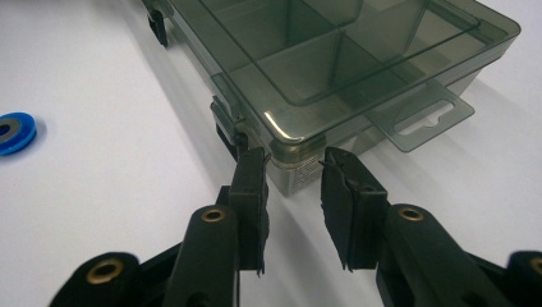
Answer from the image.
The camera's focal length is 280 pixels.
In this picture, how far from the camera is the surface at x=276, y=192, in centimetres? ~13.6 centimetres
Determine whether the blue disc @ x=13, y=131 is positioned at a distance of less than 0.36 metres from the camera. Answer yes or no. Yes
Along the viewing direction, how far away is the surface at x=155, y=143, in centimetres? ~15.2 centimetres
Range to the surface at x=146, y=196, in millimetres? ~135 millimetres
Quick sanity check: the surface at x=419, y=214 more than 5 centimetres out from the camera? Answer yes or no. Yes
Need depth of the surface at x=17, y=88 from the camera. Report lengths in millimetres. ~178 millimetres
